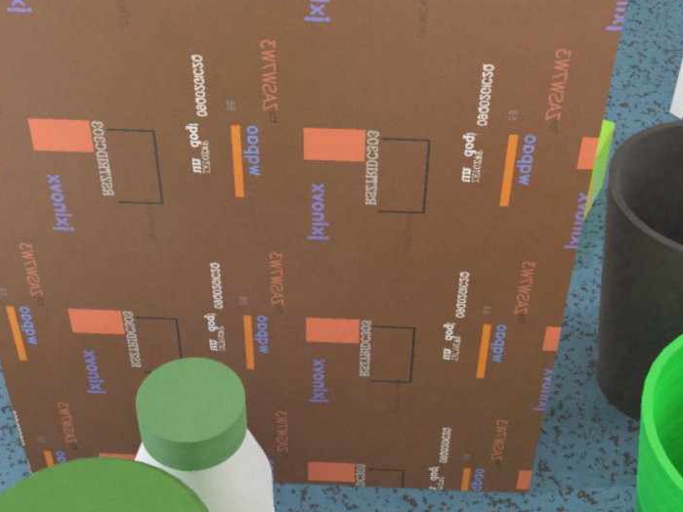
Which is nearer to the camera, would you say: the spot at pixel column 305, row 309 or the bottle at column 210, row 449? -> Pretty sure it's the bottle at column 210, row 449.
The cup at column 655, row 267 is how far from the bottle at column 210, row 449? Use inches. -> Straight line: 7.1 in.
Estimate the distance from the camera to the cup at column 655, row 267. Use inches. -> It's roughly 16.8 in from the lens.
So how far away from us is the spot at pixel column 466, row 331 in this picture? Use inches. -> I'd say 16.0 in.
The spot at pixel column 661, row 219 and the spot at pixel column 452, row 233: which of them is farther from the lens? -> The spot at pixel column 661, row 219 is further.
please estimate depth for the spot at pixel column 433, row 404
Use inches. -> I'd estimate 17.0 in.
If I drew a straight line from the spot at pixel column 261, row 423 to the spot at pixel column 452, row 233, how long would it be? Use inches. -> It comes to 4.5 in.
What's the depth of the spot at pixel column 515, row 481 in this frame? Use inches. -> Depth: 18.2 in.
